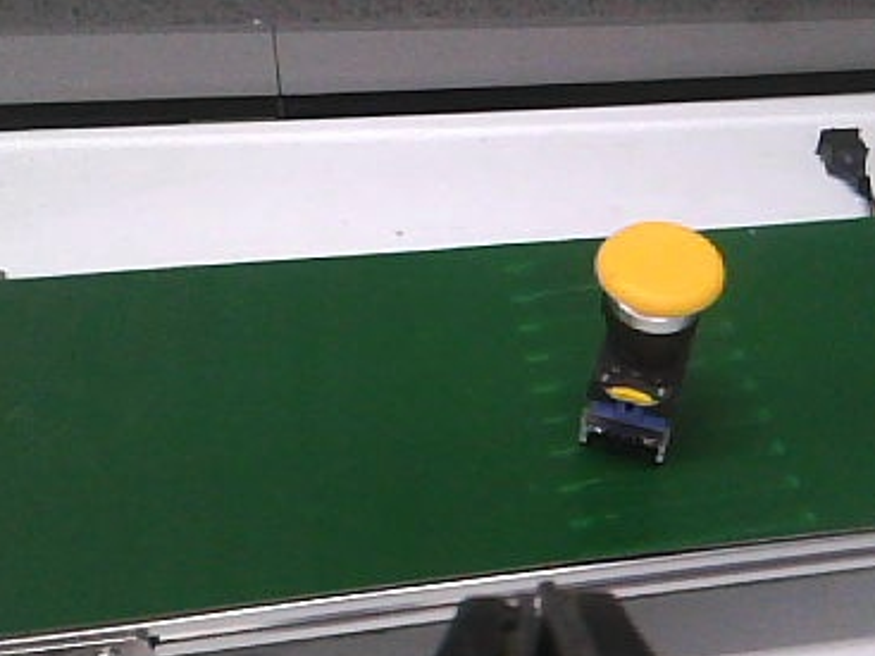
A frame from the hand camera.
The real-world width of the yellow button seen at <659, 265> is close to 3.7 cm.
